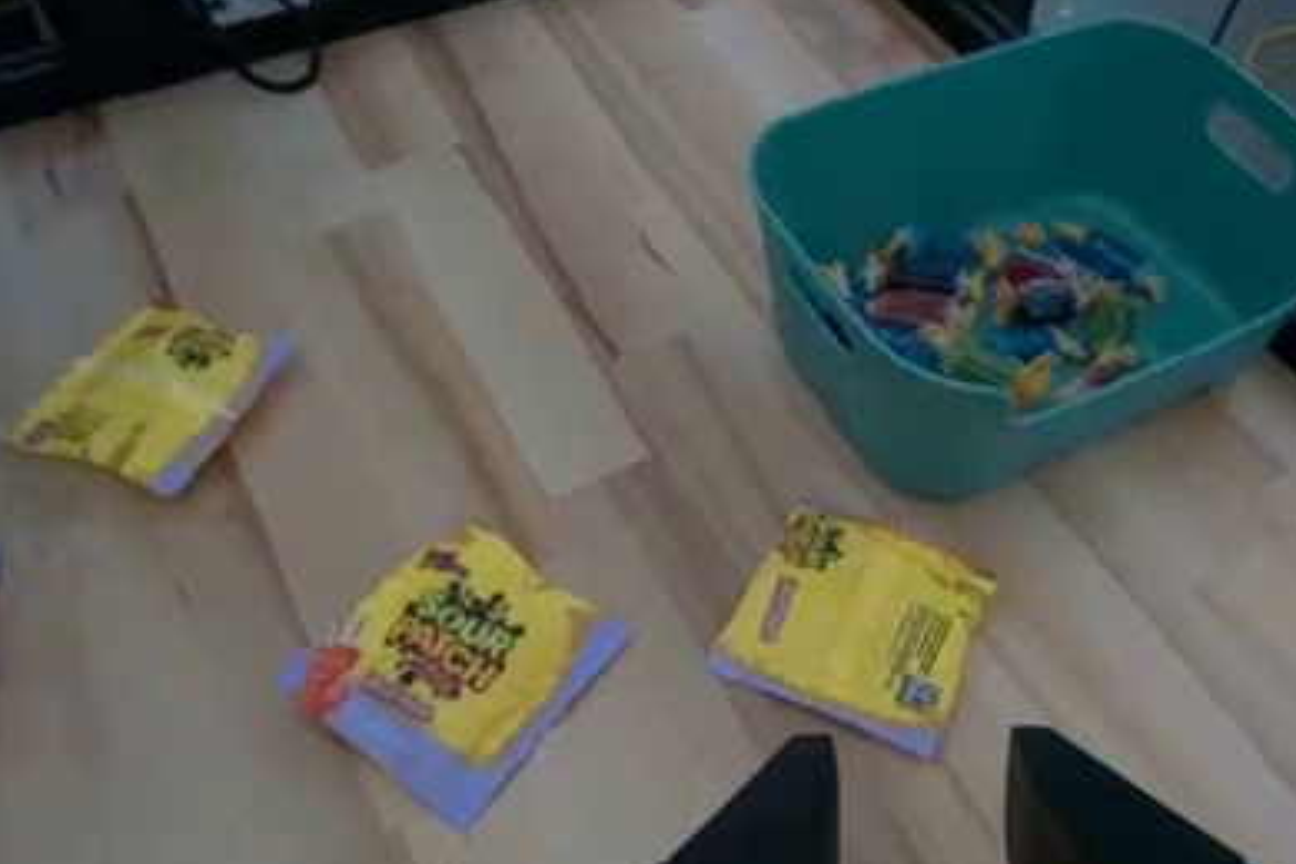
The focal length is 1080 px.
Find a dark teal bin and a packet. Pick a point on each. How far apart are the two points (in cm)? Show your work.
Dark teal bin: at (1068, 127), depth ≈ 45.4 cm
Packet: at (855, 619), depth ≈ 36.0 cm
Gap across the image ≈ 22.6 cm
Depth gap = 45.4 − 36.0 = 9.4 cm
Total distance = √(gap across the image² + depth gap²) = √(22.6² + 9.4²) = 24.5 cm
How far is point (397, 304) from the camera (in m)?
0.440
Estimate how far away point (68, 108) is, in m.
0.493
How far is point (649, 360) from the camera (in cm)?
43.0
